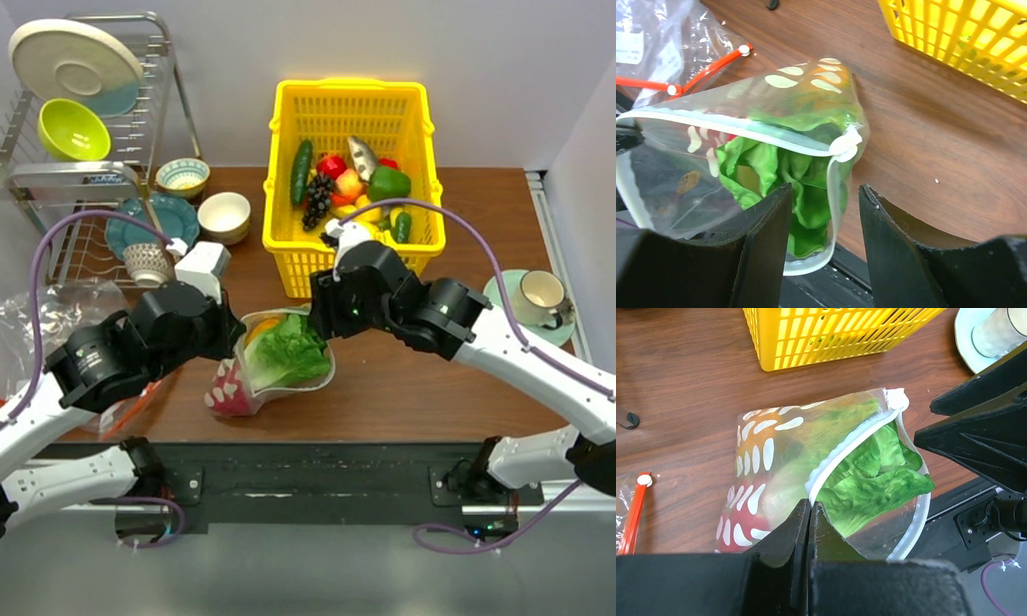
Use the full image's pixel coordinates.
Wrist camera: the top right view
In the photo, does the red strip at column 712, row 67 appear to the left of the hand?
Yes
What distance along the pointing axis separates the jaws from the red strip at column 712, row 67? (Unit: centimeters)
28.9 centimeters
